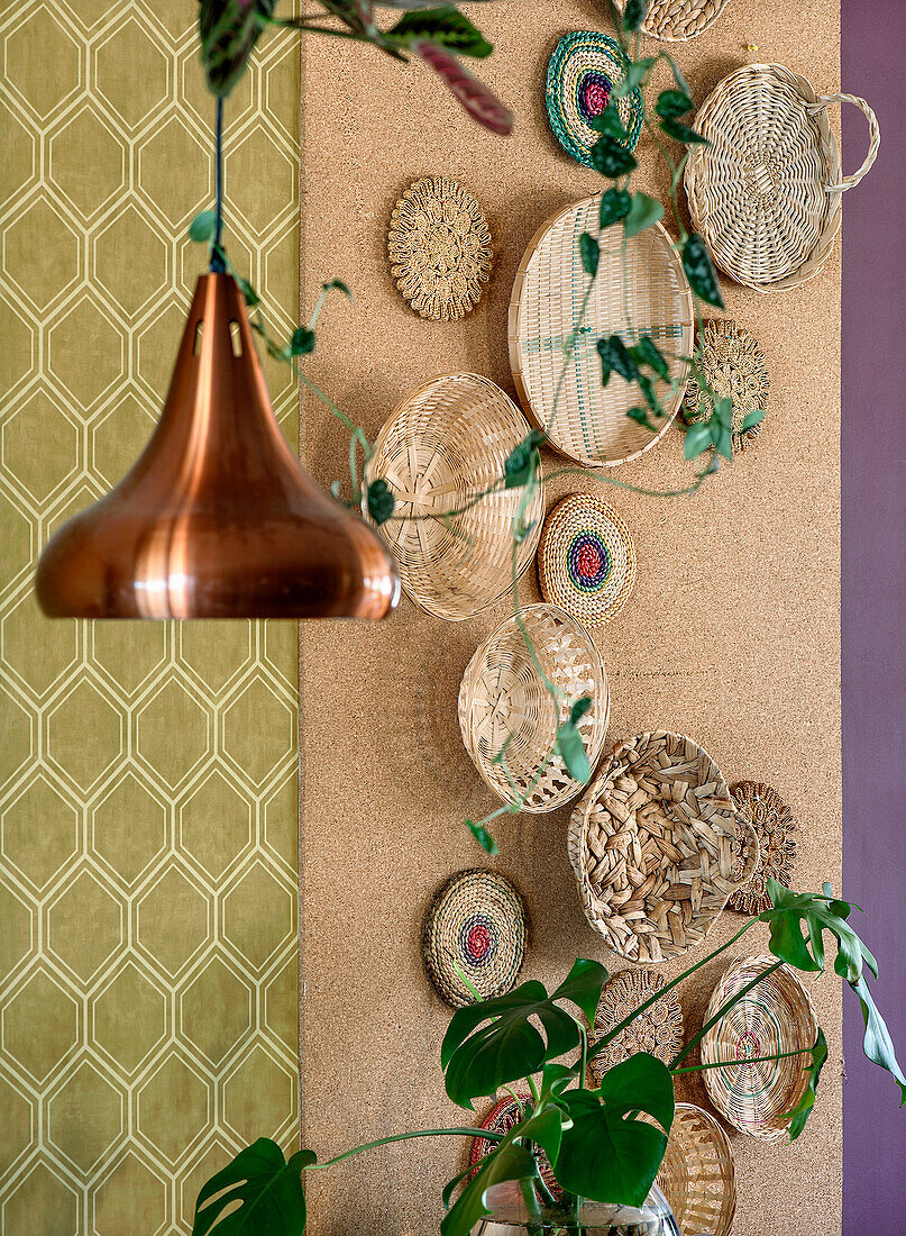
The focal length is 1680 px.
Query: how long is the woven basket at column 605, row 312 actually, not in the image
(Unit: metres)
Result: 0.38 metres.
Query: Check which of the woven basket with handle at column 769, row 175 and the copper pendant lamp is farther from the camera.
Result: The woven basket with handle.
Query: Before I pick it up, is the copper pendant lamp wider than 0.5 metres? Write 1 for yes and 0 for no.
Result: 0
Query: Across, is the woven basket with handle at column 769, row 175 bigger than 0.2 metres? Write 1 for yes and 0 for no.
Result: 1
